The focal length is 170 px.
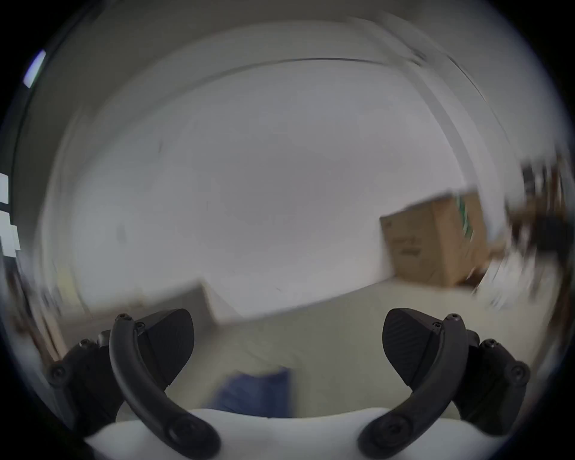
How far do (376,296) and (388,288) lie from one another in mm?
147

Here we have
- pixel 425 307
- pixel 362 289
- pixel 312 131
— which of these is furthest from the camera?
pixel 312 131

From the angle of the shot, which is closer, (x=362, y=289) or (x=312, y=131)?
(x=362, y=289)

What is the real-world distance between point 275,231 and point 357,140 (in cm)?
107.4

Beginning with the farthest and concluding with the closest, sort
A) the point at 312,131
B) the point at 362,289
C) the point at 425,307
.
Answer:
the point at 312,131, the point at 362,289, the point at 425,307

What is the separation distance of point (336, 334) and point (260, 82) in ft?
7.65

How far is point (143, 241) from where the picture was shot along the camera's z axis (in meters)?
1.33

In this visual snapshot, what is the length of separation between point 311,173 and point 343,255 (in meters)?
0.68

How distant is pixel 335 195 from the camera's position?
4.151 feet

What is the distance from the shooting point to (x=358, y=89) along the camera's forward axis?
134.0 cm

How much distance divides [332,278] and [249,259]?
64.1 cm

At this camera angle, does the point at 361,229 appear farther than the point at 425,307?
Yes

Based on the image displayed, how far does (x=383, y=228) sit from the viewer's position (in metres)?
1.22

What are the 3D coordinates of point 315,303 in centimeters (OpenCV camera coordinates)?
(20.4, 53.8, 118.4)

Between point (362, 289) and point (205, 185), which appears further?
point (205, 185)

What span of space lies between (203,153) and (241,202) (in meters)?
0.66

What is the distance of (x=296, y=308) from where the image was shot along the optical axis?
3.847ft

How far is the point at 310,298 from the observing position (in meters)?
1.20

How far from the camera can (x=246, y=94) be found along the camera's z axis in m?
1.41

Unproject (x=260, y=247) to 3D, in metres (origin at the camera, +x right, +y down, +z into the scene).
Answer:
(-0.205, 0.123, 1.263)

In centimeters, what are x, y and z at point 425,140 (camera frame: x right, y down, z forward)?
(145.4, -95.3, 124.7)

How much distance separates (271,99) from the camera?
1382mm

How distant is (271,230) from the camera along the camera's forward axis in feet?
4.16
